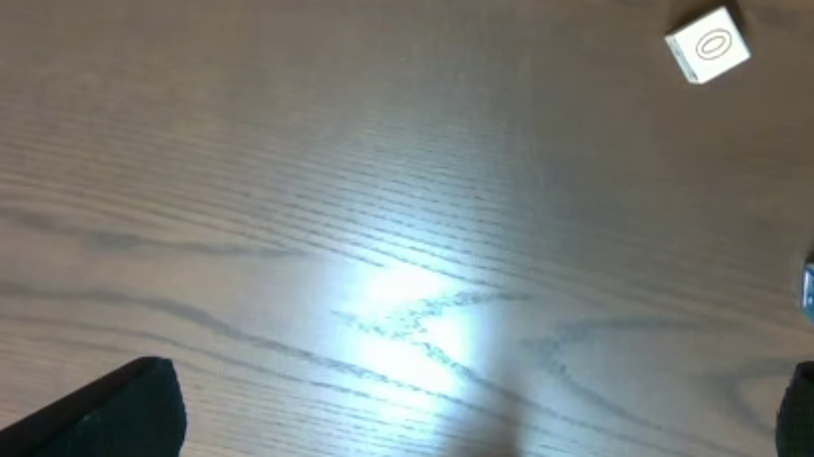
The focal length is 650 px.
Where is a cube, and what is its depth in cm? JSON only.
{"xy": [706, 45], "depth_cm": 34.3}
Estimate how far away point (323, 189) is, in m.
0.41
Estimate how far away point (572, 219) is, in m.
0.39
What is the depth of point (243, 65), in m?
0.40
